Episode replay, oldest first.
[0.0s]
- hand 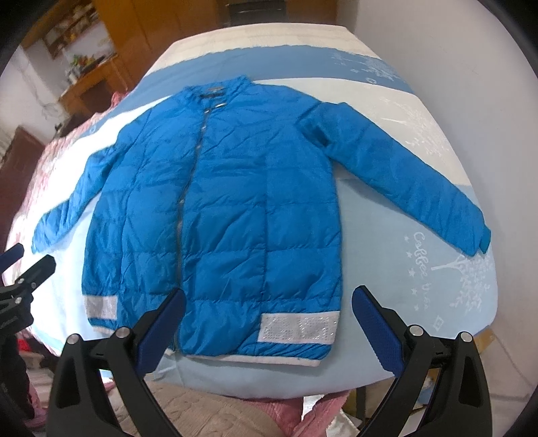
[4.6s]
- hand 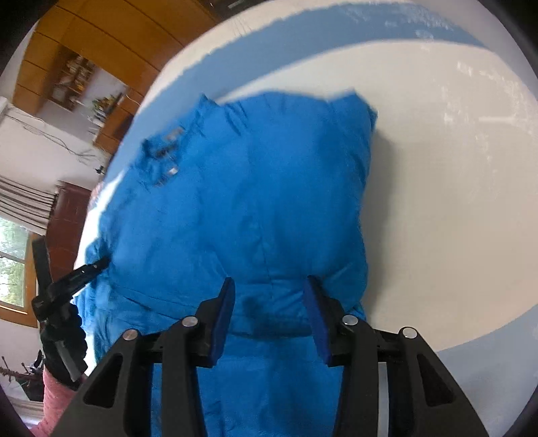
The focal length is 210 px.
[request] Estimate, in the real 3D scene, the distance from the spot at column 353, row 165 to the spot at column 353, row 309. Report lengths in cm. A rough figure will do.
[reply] 9 centimetres
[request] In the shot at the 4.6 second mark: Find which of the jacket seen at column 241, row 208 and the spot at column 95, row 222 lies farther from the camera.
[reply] the spot at column 95, row 222
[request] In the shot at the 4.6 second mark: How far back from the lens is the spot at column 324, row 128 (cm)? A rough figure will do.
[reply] 12 centimetres
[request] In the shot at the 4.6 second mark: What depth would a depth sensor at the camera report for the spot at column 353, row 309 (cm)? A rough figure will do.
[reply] 11 centimetres
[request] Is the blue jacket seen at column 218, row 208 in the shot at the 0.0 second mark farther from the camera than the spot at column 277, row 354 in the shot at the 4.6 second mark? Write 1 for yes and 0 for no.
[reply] 1
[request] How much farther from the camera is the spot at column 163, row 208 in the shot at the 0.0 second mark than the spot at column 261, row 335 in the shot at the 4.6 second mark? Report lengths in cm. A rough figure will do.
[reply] 16 centimetres
